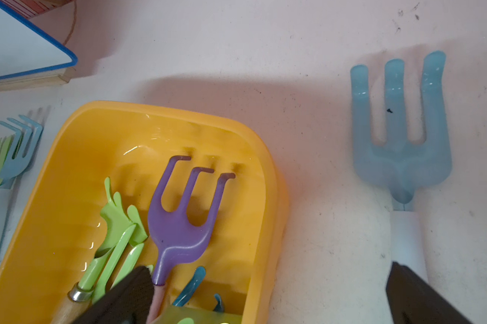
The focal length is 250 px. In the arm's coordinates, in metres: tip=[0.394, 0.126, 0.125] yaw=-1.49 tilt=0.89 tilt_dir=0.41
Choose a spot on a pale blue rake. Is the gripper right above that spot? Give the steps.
Pale blue rake: pixel (398, 152)
Spot straight below the gripper: (329, 260)
Error right in the image ≈ 0.058 m
Error up in the image ≈ 0.072 m
Image right, in the arm's axes = (cos(yaw), sin(yaw)) = (cos(-1.49), sin(-1.49)) = (0.081, -0.997)
Image up, in the arm's axes = (-sin(yaw), cos(yaw)) = (0.997, 0.081)
Move = error right × image right + error up × image up = 0.058 × (0.081, -0.997) + 0.072 × (0.997, 0.081) = (0.076, -0.052) m
Goal = tip + move = (0.394, 0.126) + (0.076, -0.052) = (0.470, 0.074) m
Length of the move = √(0.076² + (-0.052)²) = 0.092 m
Lined up (within 0.02 m)? 0.092 ≥ 0.02, so no
